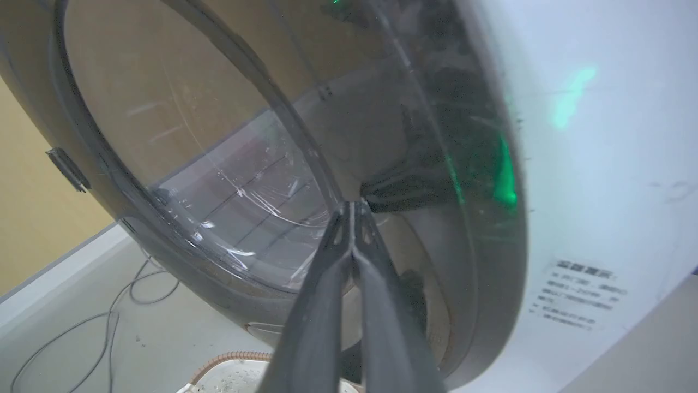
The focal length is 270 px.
<question>What's the spatial distance between the spot at pixel (206, 377) and the spot at pixel (105, 356)? (in mm)</question>
<answer>412 mm</answer>
<question>Could you estimate how far the spot at pixel (108, 273) is from the camera? (in mm)</question>
<answer>805 mm</answer>
<question>The spot at pixel (74, 252) is how far from the camera? (in mm)</question>
<answer>817 mm</answer>
<question>Compute the depth of the spot at pixel (105, 356) in camera coordinates. (in mm)</question>
<answer>596 mm</answer>
<question>From where this photo was taken, how far away is the spot at pixel (129, 334)? (in mm)</question>
<answer>633 mm</answer>
